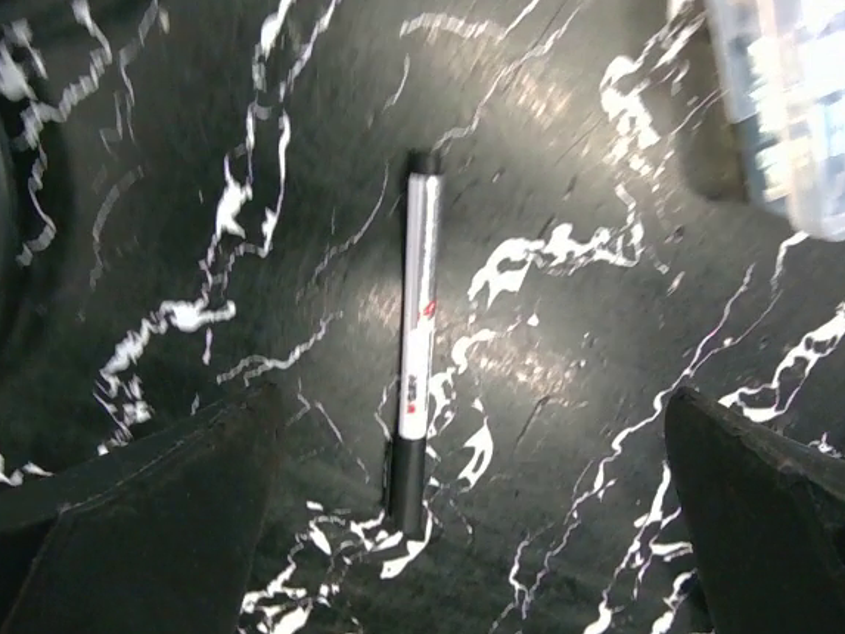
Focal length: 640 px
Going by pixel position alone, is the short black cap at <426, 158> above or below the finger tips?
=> above
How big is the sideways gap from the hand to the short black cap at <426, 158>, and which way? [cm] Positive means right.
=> -1.5
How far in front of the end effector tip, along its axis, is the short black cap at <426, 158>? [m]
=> 0.088
